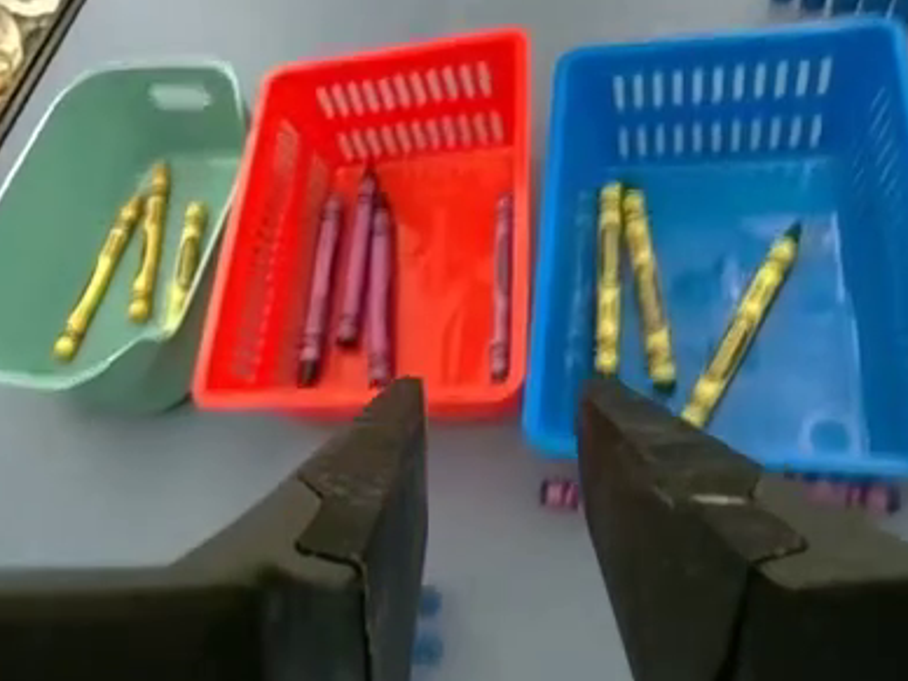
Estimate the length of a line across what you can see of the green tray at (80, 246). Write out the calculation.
True size ~ 15.2 cm
Edges: (52, 389), (128, 65)
Apparent size = sqrt((128 - 52)**2 + (389 - 65)**2) = 333 px
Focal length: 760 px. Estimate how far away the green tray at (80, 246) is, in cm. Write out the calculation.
Distance = focal length * true size / apparent size = 760 * 15.2 / 333 = 34.7 cm
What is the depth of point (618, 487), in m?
0.087
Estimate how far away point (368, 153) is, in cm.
34.6
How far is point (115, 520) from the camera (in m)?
0.306
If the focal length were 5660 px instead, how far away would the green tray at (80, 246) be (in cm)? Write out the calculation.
Distance = focal length * true size / apparent size = 5660 * 15.2 / 333 = 258.4 cm
